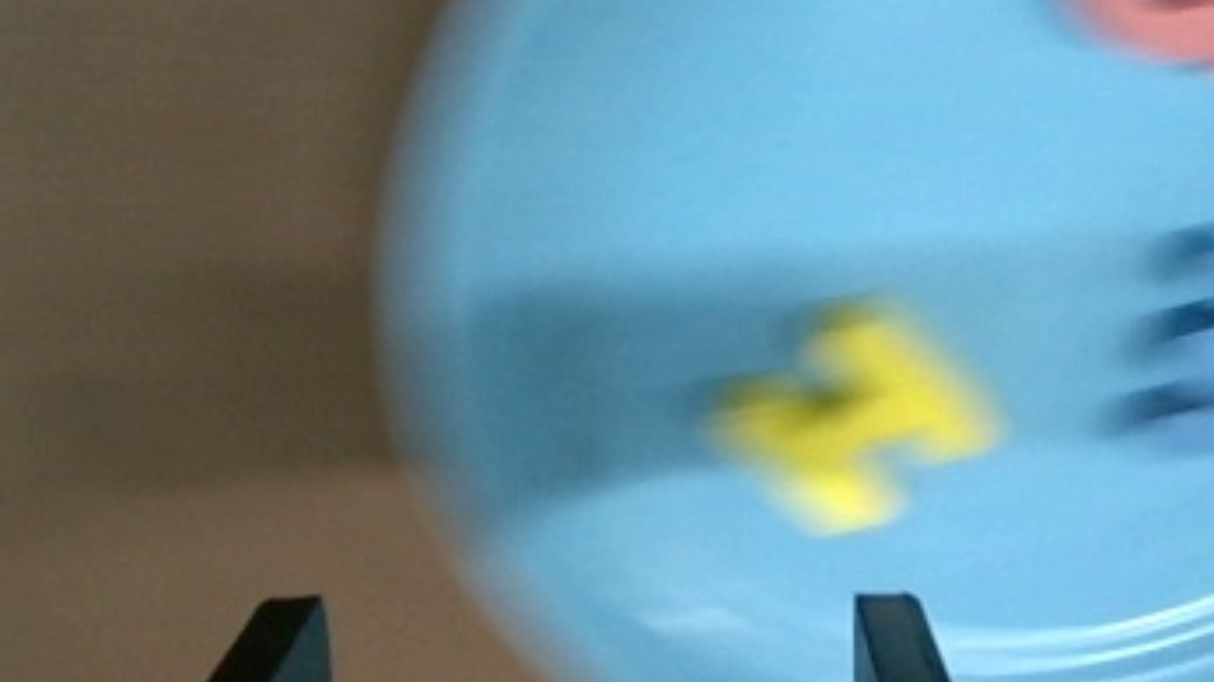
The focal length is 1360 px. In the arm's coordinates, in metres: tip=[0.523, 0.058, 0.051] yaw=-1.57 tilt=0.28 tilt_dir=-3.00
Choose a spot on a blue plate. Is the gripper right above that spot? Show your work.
Blue plate: pixel (708, 75)
Spot straight below the gripper: (592, 431)
Error right in the picture ≈ 0.017 m
Error up in the picture ≈ 0.055 m
Picture right, in the arm's axes = (cos(yaw), sin(yaw)) = (cos(-1.57), sin(-1.57)) = (0.001, -1.000)
Picture up, in the arm's axes = (-sin(yaw), cos(yaw)) = (1.000, 0.001)
Move = error right · picture right + error up · picture up = 0.017 · (0.001, -1.000) + 0.055 · (1.000, 0.001) = (0.055, -0.017) m
Goal = tip + move = (0.523, 0.058) + (0.055, -0.017) = (0.578, 0.041) m
Length of the move = √(0.055² + (-0.017)²) = 0.058 m
Lined up (within 0.02 m)? 0.058 ≥ 0.02, so no
